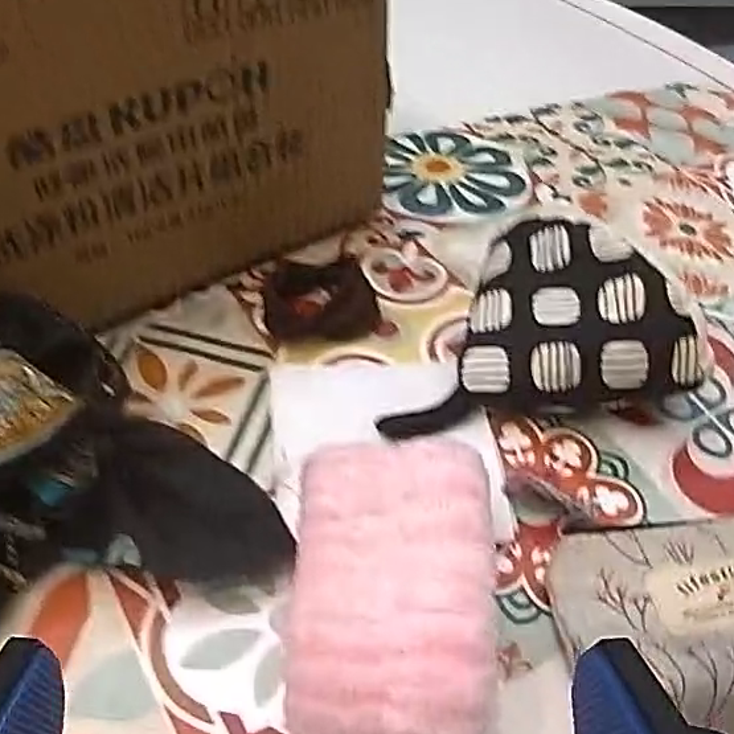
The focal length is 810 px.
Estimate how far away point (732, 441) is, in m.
0.283
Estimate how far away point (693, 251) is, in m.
0.364
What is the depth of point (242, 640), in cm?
23.5
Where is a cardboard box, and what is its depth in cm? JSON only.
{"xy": [110, 101], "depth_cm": 25.6}
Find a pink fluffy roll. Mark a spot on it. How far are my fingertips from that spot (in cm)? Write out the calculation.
Where the fingertips would meet: at (316, 648), depth ≈ 13.1 cm
Pink fluffy roll: at (389, 620), depth ≈ 19.3 cm
Forward = object depth - fingertip depth = 19.3 - 13.1 = 6.2 cm
Right of the fingertips ≈ 1.8 cm
Down from the fingertips ≈ 1.0 cm
Straight-line distance = √(forward² + right² + down²) = √(6.2² + 1.8² + 1.0²) = 6.5 cm
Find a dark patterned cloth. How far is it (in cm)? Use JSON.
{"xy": [573, 322], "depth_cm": 27.3}
